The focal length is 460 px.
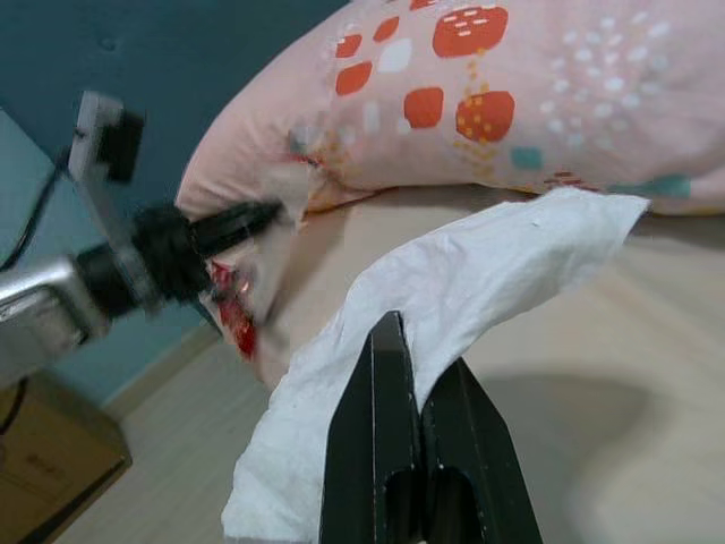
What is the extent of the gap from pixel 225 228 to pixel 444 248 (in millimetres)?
273

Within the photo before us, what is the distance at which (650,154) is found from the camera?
225 millimetres

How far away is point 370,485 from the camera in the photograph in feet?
0.211

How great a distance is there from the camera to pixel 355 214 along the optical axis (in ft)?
1.420

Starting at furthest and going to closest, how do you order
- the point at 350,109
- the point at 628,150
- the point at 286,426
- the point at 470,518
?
1. the point at 350,109
2. the point at 628,150
3. the point at 286,426
4. the point at 470,518

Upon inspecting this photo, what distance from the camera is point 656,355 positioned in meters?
0.210

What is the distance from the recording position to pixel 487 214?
121 millimetres

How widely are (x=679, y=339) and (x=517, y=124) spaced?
0.138 m

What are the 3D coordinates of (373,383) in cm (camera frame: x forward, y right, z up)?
(7.8, 0.2, -2.0)

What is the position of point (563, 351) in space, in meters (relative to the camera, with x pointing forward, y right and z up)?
(0.233, 0.102, -0.042)

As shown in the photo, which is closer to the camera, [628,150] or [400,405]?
[400,405]

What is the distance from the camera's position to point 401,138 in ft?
1.065

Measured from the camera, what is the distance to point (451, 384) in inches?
3.06

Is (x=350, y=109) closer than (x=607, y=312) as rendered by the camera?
No

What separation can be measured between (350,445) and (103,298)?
29.2cm

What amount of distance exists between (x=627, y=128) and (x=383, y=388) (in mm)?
217

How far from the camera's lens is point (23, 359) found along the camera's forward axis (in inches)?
11.51

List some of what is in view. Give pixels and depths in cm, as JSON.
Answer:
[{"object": "white tissue", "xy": [452, 306], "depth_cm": 9.2}]
